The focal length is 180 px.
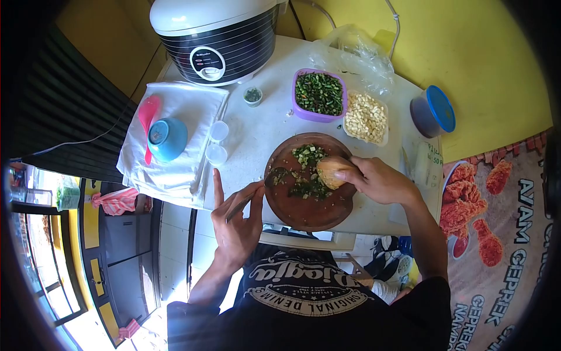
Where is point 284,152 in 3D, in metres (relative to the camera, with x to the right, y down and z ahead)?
(0.001, -0.040, 0.353)

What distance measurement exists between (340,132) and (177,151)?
0.368 m

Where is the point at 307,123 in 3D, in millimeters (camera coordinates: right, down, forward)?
(51, -108, 386)

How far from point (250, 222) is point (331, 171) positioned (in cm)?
16.6

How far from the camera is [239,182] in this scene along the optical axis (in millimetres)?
359

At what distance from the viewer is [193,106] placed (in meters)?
0.356

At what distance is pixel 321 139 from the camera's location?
0.359 m

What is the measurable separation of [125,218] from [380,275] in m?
2.010

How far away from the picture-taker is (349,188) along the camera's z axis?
1.192 feet

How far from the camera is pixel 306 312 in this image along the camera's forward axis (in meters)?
0.182

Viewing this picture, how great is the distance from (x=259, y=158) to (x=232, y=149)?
6.1cm

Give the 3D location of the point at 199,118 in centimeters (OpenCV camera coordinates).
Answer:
(-19.1, -12.1, 35.8)

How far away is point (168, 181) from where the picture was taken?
1.089 ft

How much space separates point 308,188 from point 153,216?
1237 millimetres

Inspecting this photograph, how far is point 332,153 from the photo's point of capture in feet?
1.190

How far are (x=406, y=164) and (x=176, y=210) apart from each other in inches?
61.60

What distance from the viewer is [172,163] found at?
342mm

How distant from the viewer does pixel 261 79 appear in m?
0.390

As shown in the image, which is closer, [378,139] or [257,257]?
[378,139]
